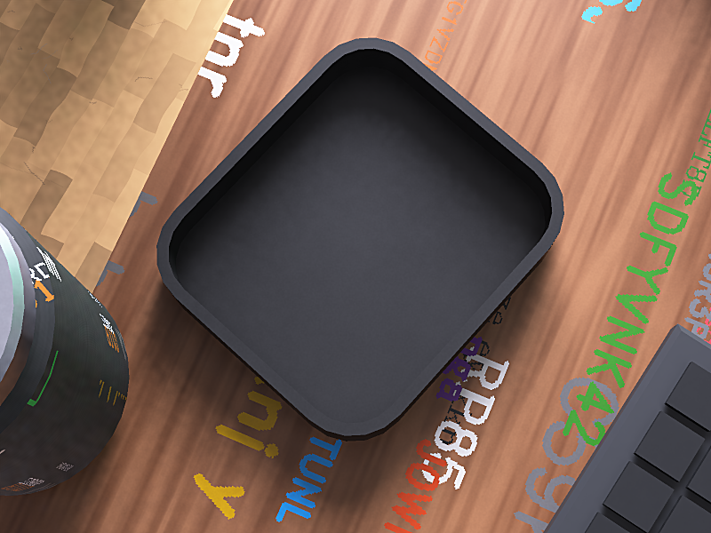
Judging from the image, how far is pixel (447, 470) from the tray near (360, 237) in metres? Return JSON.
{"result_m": 0.083}
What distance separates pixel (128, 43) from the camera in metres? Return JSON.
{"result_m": 0.452}
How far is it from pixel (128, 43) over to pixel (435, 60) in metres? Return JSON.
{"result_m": 0.109}
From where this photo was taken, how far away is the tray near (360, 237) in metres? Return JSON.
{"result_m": 0.432}
